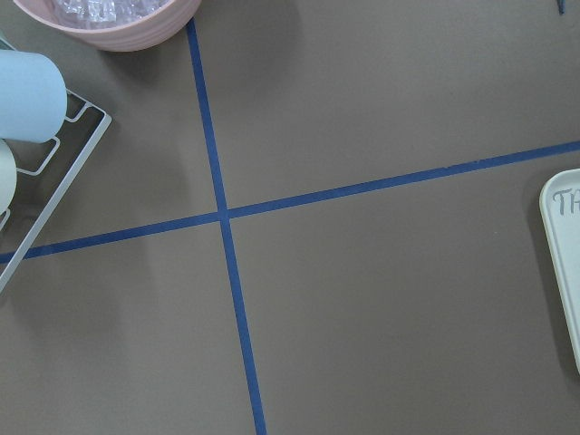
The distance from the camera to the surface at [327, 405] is 407 millimetres.
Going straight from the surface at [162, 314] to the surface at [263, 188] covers 162 millimetres.
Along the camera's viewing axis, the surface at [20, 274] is 427 millimetres out.
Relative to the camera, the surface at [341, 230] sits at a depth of 428 millimetres.
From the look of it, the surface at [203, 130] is 444 millimetres from the camera.
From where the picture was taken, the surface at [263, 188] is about 435 millimetres away.
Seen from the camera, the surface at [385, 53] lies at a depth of 452 millimetres.
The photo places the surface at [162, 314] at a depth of 420 millimetres.
